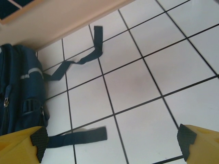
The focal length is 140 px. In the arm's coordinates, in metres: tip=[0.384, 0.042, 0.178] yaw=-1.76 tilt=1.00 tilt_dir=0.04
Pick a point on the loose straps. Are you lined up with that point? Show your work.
Loose straps: at (98, 39)
Spot straight below the gripper: (145, 146)
Offset right in the image ≈ -0.088 m
Offset up in the image ≈ 0.272 m
Image right, in the arm's axes = (cos(yaw), sin(yaw)) = (cos(-1.76), sin(-1.76)) = (-0.188, -0.982)
Image up, in the arm's axes = (-sin(yaw), cos(yaw)) = (0.982, -0.188)
Move = offset right * image right + offset up * image up = -0.088 * (-0.188, -0.982) + 0.272 * (0.982, -0.188) = (0.284, 0.035) m
New position = tip + move = (0.384, 0.042) + (0.284, 0.035) = (0.668, 0.077) m
Length of the move = sqrt(0.284^2 + 0.035^2) = 0.286 m
Lined up (within 0.02 m)? 0.286 >= 0.02, so no
